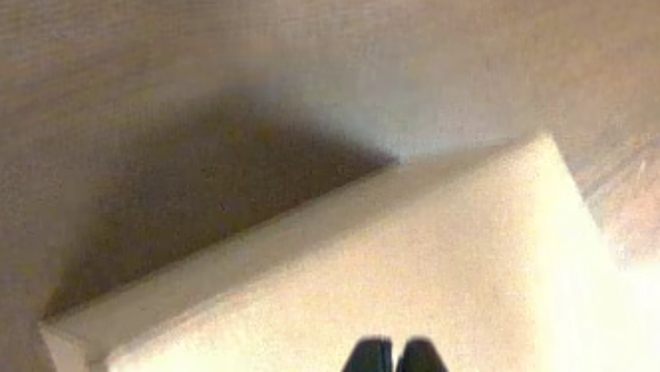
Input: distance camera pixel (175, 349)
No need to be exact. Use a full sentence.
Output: The depth of pixel (175, 349) is 18 cm.
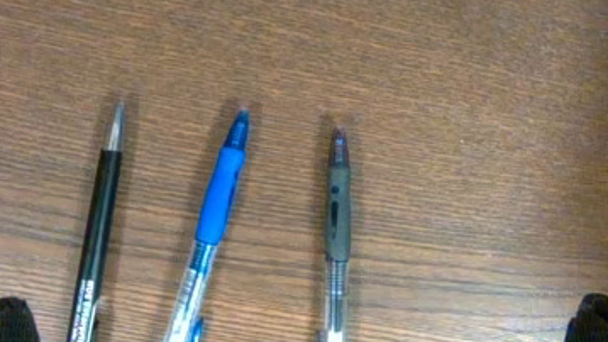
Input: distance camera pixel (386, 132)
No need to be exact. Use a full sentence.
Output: The depth of pixel (386, 132) is 24 cm.
